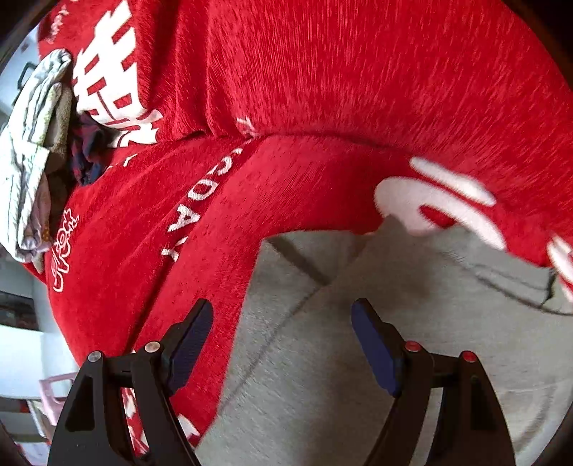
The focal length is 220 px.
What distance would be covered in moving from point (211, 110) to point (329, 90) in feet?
0.510

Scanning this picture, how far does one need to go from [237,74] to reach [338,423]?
281mm

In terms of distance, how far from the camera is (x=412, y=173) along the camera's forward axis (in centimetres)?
17.0

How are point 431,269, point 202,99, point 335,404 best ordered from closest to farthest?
point 335,404
point 431,269
point 202,99

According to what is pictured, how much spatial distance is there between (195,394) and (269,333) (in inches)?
4.13

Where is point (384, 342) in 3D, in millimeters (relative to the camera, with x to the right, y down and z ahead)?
(41, 39, 74)

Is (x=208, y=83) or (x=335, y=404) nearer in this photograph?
(x=335, y=404)

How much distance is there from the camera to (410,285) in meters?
0.128

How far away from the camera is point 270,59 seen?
0.122m

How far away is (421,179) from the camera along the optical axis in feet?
0.542

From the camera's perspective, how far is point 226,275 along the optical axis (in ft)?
0.612

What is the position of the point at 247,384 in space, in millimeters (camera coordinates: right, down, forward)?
(-21, 87, 118)

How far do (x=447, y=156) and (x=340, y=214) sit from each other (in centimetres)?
10.6

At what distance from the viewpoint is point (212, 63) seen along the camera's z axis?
0.151 m

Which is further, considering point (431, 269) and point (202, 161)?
point (202, 161)

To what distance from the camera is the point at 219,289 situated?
7.21 inches

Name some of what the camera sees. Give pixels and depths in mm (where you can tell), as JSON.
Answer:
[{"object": "red blanket", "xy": [322, 90], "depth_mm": 130}, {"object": "pink crate", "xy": [57, 391]}]

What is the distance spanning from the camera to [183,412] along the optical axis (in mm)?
145
